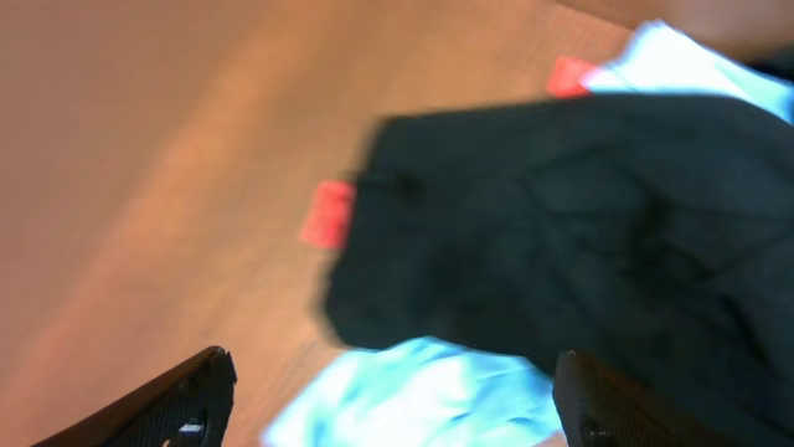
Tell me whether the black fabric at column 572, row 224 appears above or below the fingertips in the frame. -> Above
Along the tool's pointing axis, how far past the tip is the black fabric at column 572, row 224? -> About 5.6 inches
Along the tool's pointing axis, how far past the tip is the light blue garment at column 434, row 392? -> About 4.2 inches
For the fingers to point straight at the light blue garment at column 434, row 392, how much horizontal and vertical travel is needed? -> Right 1.0 inches and down 4.9 inches
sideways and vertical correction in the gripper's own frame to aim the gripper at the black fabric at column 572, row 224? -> Right 4.1 inches and down 1.1 inches
